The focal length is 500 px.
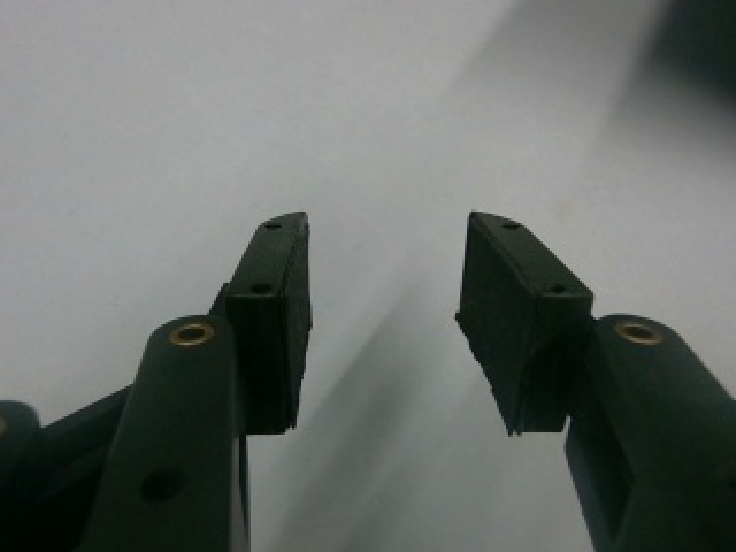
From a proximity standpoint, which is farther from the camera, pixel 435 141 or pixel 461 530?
pixel 435 141

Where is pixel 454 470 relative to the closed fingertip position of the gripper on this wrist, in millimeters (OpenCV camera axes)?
(13, 45, 8)

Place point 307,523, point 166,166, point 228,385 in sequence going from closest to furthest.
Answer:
point 228,385, point 307,523, point 166,166

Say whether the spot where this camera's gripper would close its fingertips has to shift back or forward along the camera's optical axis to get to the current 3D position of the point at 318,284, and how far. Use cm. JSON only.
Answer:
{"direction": "forward", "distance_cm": 3.1}

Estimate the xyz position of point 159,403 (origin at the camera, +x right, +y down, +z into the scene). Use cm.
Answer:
(-2.6, 1.6, 6.2)

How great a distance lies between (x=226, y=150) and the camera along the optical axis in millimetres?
166

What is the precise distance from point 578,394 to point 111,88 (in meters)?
0.183

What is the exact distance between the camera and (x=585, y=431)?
74 mm

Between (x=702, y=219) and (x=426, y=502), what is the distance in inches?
4.92

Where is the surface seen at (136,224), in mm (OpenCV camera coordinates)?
(-71, -16, 150)

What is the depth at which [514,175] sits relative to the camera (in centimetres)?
16.6

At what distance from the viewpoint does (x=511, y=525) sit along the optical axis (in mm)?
115

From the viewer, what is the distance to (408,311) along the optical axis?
140 mm

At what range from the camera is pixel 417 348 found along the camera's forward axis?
13.5cm

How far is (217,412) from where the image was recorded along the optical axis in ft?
0.199

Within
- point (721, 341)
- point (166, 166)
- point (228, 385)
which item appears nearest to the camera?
point (228, 385)

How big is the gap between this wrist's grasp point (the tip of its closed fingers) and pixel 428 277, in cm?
3.6

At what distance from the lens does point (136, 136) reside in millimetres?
168

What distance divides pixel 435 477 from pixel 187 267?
0.089m

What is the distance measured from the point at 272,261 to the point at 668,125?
164 millimetres

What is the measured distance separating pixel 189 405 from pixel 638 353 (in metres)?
0.062

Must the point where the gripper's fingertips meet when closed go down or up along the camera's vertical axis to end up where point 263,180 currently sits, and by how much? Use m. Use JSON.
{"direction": "up", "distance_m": 0.033}

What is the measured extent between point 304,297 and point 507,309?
1.59 inches

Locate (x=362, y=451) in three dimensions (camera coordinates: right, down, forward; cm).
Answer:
(-0.1, 4.3, 12.1)

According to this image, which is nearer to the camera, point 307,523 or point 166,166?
point 307,523

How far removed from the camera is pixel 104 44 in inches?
7.49
